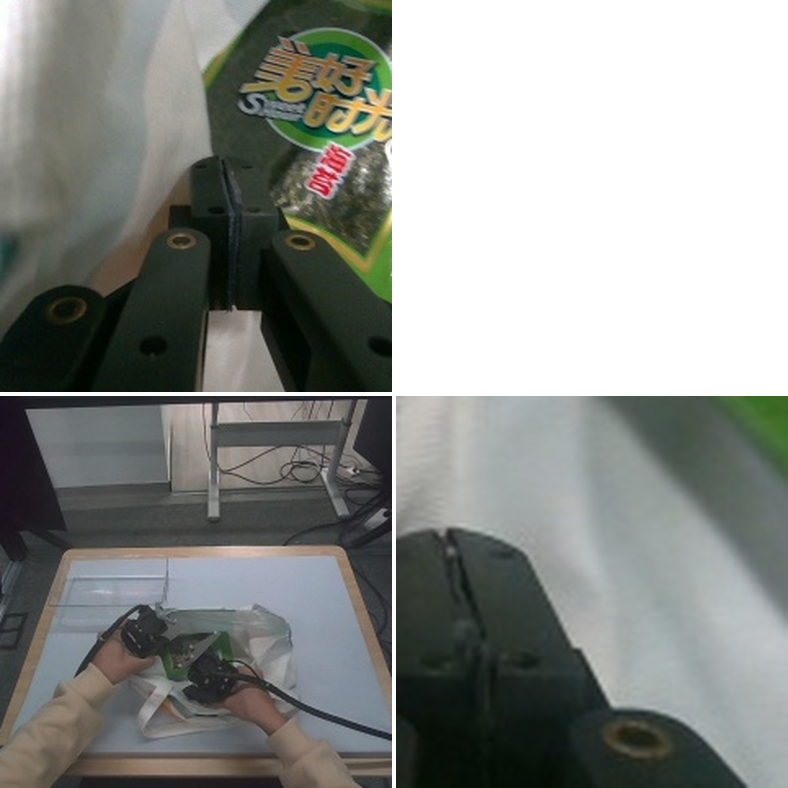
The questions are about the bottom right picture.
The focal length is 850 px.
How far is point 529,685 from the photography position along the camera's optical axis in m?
0.080

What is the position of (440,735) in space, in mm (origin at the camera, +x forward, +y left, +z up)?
(79, 14, -14)

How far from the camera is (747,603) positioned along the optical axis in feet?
0.453

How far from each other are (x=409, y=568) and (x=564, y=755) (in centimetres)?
3.5

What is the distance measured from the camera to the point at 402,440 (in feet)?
0.366

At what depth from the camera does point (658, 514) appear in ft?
0.459

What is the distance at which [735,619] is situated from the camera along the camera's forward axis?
137mm

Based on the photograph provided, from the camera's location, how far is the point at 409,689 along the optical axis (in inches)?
3.08

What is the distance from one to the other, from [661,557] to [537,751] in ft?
0.207

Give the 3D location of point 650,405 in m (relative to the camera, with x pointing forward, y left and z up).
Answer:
(0.136, -0.008, 0.029)

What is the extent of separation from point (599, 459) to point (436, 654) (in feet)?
0.217

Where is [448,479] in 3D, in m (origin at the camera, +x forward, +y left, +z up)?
(0.117, 0.020, 0.016)

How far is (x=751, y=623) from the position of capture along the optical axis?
0.451 ft

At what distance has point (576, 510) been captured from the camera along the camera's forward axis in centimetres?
13.6

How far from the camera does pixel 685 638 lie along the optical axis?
0.136m
